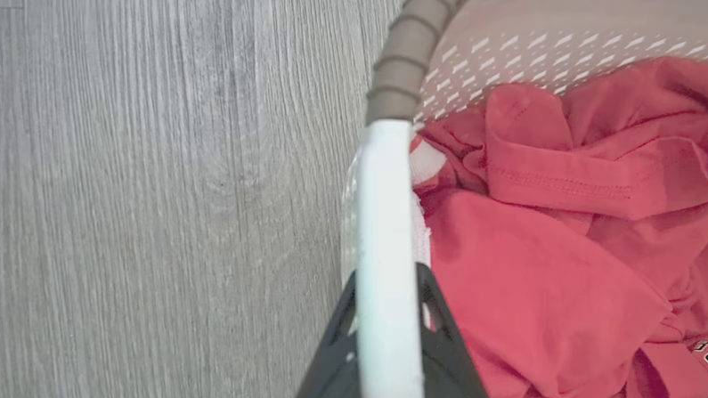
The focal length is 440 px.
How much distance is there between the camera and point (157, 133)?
0.249 meters

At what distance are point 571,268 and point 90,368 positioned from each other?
0.783 feet

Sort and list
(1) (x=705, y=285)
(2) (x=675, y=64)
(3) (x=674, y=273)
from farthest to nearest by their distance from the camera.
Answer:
(1) (x=705, y=285)
(3) (x=674, y=273)
(2) (x=675, y=64)

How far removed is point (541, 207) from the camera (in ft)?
0.602

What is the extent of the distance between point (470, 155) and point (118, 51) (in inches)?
7.78

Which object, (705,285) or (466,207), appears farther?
(705,285)

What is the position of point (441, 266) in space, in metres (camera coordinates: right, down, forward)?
(0.035, 0.027, 0.172)

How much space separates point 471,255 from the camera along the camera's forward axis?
0.565 feet

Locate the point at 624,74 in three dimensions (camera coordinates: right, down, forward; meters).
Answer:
(0.116, -0.054, 0.175)

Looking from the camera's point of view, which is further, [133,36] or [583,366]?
[133,36]

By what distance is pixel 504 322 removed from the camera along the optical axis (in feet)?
0.553

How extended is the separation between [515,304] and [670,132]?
104mm

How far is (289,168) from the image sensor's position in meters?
0.260

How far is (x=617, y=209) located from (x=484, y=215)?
6.1cm

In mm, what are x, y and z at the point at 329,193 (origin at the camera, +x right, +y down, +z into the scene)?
(-14, -3, 263)

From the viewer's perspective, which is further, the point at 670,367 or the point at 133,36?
the point at 133,36

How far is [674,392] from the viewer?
0.192 m

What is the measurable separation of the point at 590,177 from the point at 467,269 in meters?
0.068

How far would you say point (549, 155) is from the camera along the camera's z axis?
0.176 m

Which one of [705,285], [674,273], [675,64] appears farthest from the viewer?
[705,285]

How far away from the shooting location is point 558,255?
0.175m

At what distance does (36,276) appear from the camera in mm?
229

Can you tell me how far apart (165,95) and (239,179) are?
0.060m
